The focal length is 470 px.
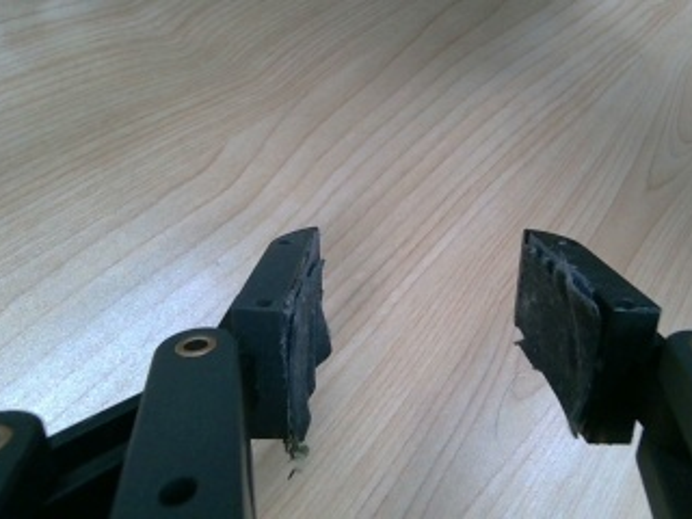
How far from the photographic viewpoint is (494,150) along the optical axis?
19.2 centimetres

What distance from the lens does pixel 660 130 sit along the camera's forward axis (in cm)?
22.6

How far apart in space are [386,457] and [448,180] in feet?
0.337

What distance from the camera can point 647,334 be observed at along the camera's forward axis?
0.225 ft

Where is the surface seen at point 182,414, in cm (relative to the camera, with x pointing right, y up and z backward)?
(-2.0, -1.9, -5.9)

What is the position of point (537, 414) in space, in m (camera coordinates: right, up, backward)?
(0.064, -0.052, -0.152)

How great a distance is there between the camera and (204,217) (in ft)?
0.492

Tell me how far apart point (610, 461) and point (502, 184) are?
107 mm

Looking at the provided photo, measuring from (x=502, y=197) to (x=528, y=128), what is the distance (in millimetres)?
42

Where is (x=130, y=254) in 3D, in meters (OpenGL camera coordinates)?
(-0.063, 0.002, -0.140)

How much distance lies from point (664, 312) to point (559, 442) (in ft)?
0.257

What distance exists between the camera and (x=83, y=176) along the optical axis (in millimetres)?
146

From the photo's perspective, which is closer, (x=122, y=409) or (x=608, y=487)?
(x=122, y=409)

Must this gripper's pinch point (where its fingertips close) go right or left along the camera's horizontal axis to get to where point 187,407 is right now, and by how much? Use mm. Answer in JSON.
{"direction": "left", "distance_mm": 37}

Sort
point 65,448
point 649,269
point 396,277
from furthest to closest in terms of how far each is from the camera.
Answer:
point 649,269, point 396,277, point 65,448

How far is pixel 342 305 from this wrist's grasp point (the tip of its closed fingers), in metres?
0.043

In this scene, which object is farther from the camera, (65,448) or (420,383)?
(420,383)

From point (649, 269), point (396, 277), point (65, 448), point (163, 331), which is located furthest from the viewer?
point (649, 269)

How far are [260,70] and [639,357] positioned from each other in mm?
158

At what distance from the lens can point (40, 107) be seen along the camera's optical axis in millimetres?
151

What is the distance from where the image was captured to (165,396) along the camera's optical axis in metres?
0.062

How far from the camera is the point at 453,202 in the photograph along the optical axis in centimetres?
17.6

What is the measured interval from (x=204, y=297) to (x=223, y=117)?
0.066m

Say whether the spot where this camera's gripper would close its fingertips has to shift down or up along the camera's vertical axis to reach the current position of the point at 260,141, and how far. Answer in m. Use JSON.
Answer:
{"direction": "up", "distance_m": 0.048}

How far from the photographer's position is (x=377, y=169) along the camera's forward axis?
0.569 ft

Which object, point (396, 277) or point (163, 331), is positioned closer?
point (163, 331)

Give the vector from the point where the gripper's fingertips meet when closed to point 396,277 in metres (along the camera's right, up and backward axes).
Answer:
(0.000, 0.000, -0.047)
